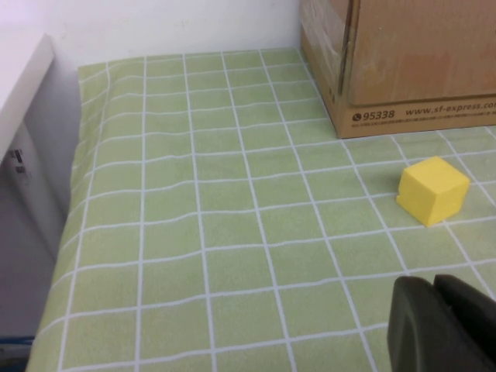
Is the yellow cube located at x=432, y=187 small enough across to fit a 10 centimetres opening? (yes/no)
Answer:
Yes
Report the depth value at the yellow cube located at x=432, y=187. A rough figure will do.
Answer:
36 centimetres
